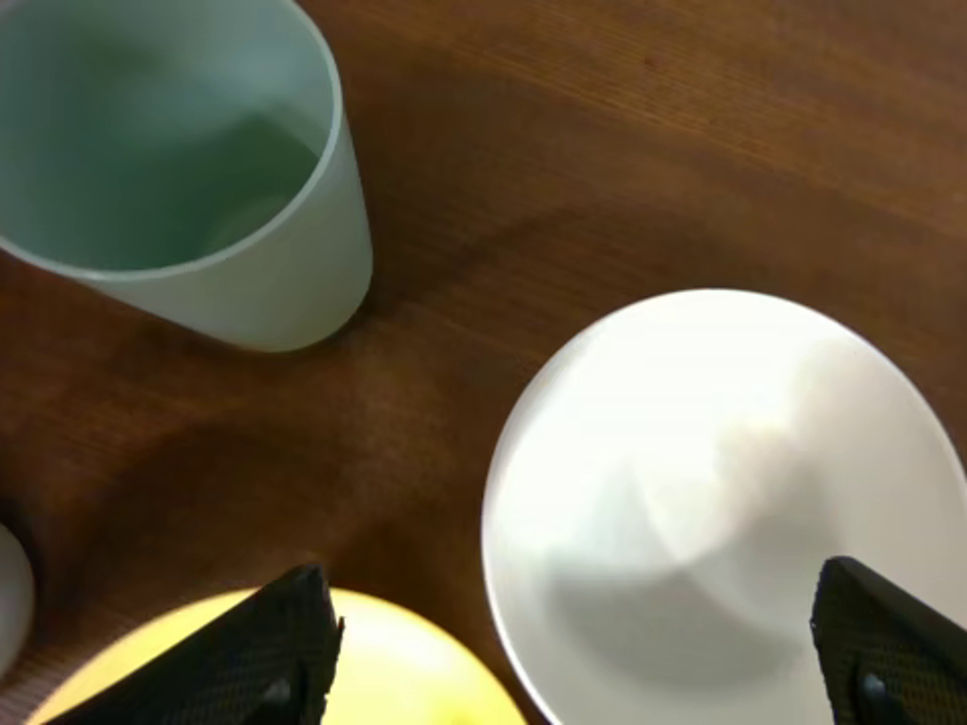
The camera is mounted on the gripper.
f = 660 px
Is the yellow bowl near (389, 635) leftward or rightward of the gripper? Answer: left
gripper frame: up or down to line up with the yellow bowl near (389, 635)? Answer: down
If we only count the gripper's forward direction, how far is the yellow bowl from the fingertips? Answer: roughly 0.035 m
